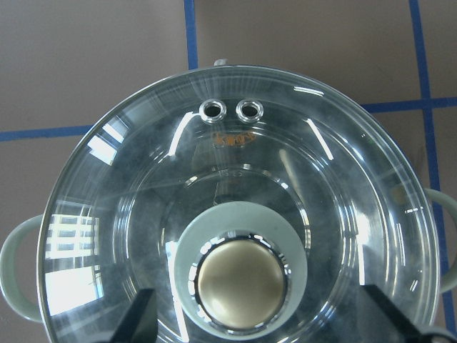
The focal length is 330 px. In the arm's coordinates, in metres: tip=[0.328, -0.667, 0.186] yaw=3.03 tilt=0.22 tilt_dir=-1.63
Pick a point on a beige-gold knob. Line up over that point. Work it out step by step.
Beige-gold knob: pixel (240, 281)
Where the gripper would land: (255, 293)
Gap right in the image ≈ -0.007 m
Gap up in the image ≈ 0.009 m
Image right, in the arm's axes = (cos(yaw), sin(yaw)) = (cos(3.03), sin(3.03)) = (-0.994, 0.111)
Image up, in the arm's axes = (-sin(yaw), cos(yaw)) = (-0.111, -0.994)
Move = gap right × image right + gap up × image up = -0.007 × (-0.994, 0.111) + 0.009 × (-0.111, -0.994) = (0.006, -0.010) m
New position = tip + move = (0.328, -0.667) + (0.006, -0.010) = (0.334, -0.677) m
Length of the move = √(0.006² + (-0.010)²) = 0.012 m
Lined up to begin with (within 0.02 m)? 0.012 < 0.02, so yes
